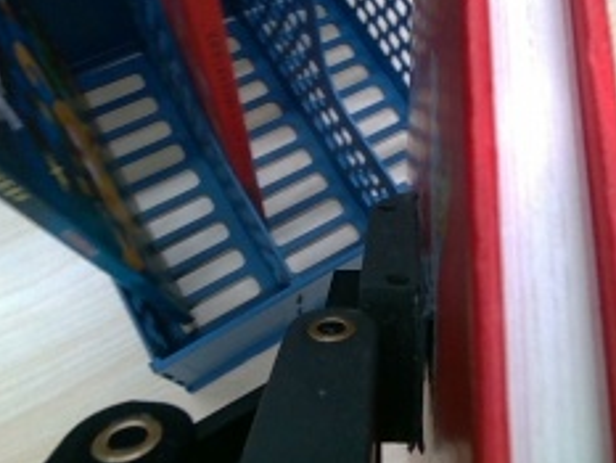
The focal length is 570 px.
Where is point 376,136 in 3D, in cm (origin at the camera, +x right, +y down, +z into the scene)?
(5.6, -7.7, 45.7)

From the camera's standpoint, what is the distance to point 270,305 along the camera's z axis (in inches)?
12.62

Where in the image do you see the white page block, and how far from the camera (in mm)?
[535,226], 52 mm

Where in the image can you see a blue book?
(9, 96)

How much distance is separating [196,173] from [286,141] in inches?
2.83

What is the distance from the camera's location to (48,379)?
40.0 cm

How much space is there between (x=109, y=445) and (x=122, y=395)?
1.157ft

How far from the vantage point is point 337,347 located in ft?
0.25

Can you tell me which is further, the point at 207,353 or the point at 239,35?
the point at 239,35

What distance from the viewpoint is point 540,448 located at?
4.7 centimetres

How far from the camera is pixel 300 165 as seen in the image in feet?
1.48

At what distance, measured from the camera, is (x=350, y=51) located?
48.8 cm

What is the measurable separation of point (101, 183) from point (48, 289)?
0.14 m

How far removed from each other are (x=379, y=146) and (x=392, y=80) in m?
0.06

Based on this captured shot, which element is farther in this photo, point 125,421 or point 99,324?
point 99,324

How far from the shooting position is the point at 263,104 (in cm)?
46.7

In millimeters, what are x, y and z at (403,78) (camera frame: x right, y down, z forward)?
(77, -123, 450)

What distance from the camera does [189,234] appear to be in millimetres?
429

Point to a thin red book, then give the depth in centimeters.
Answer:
[186, 27], 23.8 centimeters

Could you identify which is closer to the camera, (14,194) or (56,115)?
(14,194)
